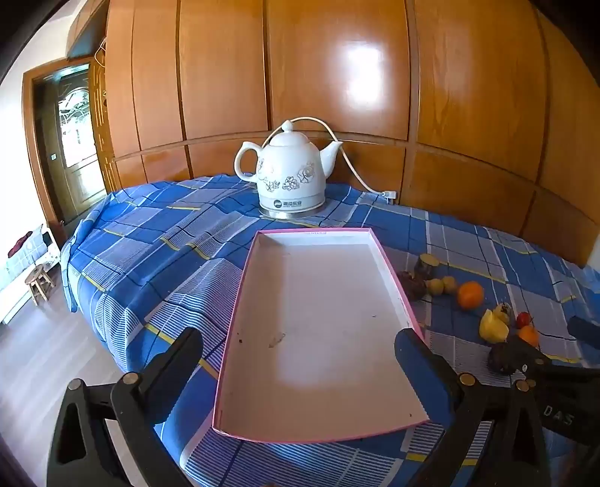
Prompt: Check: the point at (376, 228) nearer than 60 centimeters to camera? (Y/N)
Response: Y

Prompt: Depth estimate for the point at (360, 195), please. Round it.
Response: I'd estimate 56 centimeters.

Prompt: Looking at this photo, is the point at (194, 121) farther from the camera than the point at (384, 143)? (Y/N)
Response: Y

